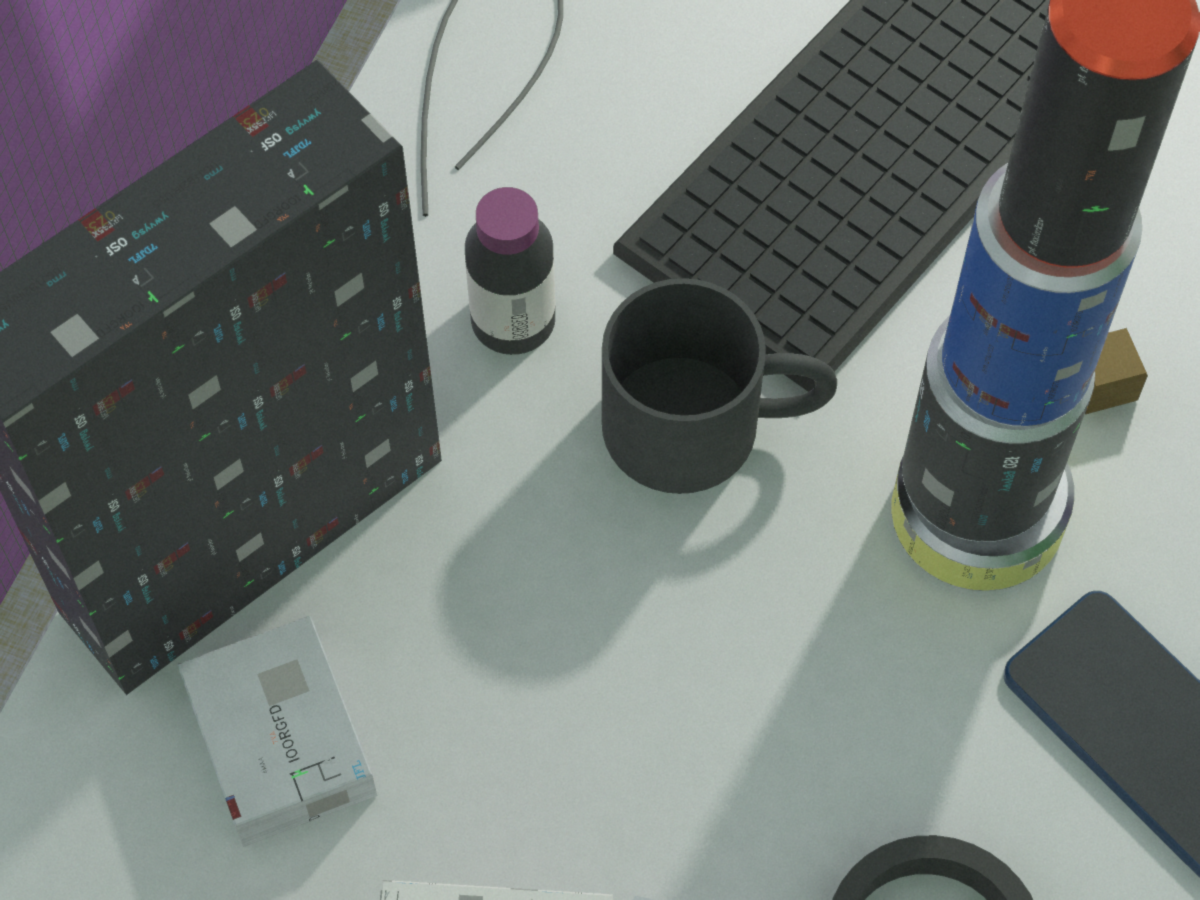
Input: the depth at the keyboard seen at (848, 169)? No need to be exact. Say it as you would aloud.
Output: One hundred thirty-one centimetres.
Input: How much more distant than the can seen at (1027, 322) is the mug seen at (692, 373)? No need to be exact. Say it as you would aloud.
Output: Twenty-five centimetres.
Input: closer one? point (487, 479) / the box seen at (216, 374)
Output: The box seen at (216, 374).
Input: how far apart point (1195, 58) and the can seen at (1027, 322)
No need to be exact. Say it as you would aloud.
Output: Forty-one centimetres.
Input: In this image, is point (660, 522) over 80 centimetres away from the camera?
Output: Yes.
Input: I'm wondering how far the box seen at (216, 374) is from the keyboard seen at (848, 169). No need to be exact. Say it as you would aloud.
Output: Forty-one centimetres.
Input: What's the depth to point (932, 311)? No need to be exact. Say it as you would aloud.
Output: One hundred twenty-nine centimetres.
